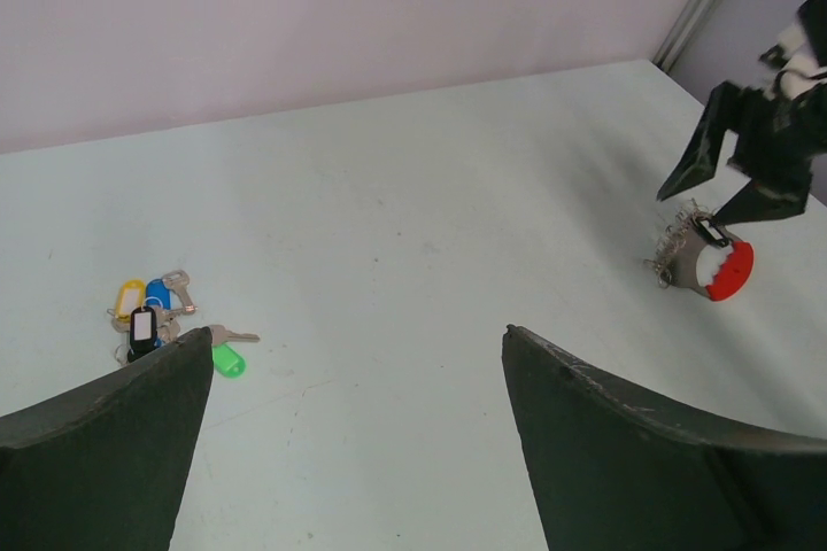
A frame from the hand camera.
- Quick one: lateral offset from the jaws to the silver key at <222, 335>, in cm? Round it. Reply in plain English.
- Taken left-right from the claw, the silver key at <222, 335> is located 13 centimeters to the left.
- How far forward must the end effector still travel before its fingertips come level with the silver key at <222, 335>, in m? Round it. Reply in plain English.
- The axial distance from the jaws to the silver key at <222, 335> is 0.17 meters.
